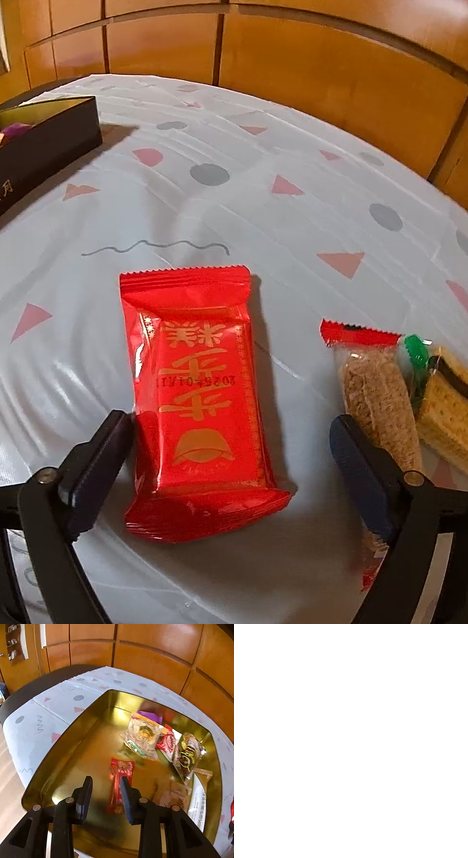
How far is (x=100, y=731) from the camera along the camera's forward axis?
0.217 m

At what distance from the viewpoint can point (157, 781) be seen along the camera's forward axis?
0.167 meters

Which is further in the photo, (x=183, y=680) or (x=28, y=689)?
(x=183, y=680)

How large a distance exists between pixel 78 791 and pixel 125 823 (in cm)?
9.4

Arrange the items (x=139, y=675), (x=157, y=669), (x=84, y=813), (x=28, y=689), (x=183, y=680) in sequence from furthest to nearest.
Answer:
(x=139, y=675)
(x=157, y=669)
(x=183, y=680)
(x=28, y=689)
(x=84, y=813)

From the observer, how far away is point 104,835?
10.8 cm

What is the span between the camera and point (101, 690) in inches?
12.43

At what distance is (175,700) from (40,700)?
46.3 centimetres

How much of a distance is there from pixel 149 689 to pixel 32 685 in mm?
499

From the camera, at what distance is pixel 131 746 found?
0.558ft

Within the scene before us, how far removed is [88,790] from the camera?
0.086 metres

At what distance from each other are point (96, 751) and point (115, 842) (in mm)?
149

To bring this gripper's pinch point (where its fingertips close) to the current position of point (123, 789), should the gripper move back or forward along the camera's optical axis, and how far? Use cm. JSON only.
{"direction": "back", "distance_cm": 3.1}

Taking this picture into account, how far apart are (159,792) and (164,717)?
0.171 m

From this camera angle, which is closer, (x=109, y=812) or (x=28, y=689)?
(x=109, y=812)

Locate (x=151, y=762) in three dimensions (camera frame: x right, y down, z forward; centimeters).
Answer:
(6.1, 3.7, 18.8)

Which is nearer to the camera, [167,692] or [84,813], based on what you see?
[84,813]

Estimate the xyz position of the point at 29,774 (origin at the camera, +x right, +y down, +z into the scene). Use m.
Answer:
(-0.152, 0.057, 0.143)

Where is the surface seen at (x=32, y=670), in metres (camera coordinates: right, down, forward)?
(-1.606, -1.479, 1.375)

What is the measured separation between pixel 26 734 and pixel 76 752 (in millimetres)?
137

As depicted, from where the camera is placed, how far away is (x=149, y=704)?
9.22 inches

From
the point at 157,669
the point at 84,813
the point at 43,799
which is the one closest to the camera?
the point at 84,813

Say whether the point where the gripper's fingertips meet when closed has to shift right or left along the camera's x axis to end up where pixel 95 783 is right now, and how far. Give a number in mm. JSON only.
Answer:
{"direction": "left", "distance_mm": 20}

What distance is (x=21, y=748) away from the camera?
0.546 feet

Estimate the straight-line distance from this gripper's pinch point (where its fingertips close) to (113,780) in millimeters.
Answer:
37

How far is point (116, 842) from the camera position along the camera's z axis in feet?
0.340

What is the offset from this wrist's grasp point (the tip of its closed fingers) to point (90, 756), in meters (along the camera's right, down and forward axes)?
(-0.031, -0.019, 0.052)
